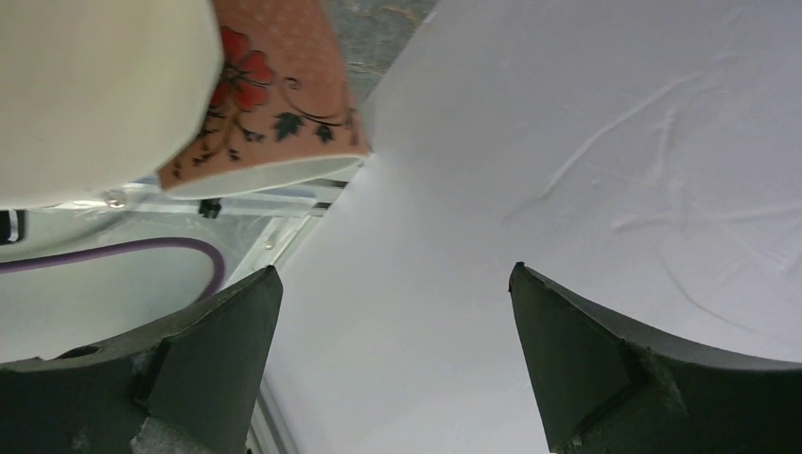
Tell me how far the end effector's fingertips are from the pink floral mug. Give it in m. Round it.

0.06

